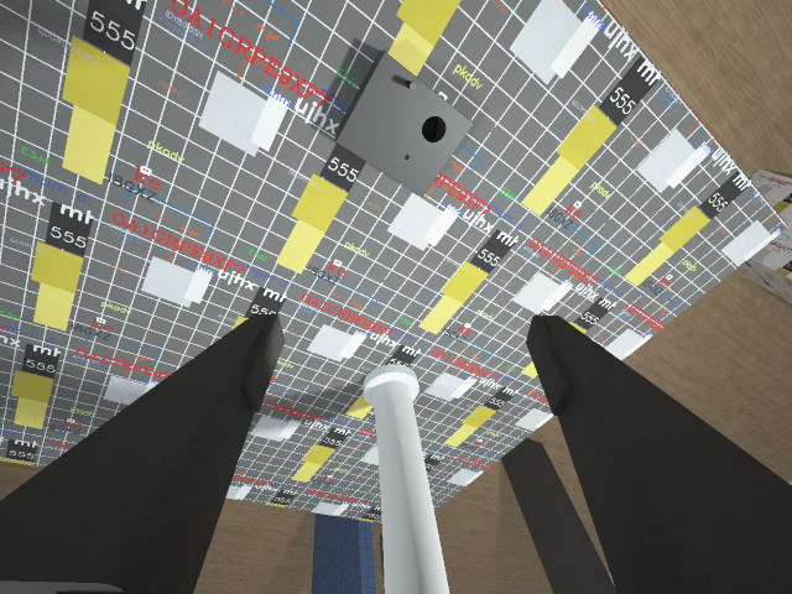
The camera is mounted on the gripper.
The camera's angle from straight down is 36 degrees.
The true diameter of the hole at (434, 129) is 2 centimeters.
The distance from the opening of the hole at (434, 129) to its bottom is 4 centimeters.
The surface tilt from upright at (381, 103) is 90 degrees.
